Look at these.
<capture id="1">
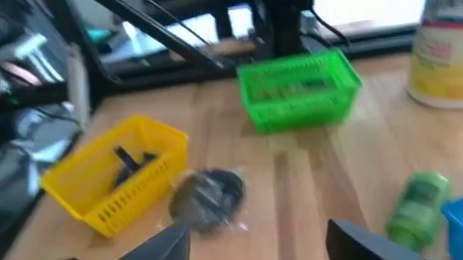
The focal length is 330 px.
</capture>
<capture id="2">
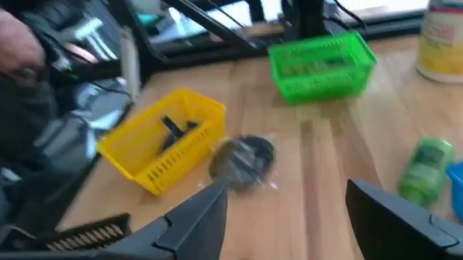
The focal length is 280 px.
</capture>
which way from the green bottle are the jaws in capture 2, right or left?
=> left
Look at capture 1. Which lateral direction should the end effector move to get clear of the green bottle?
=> left
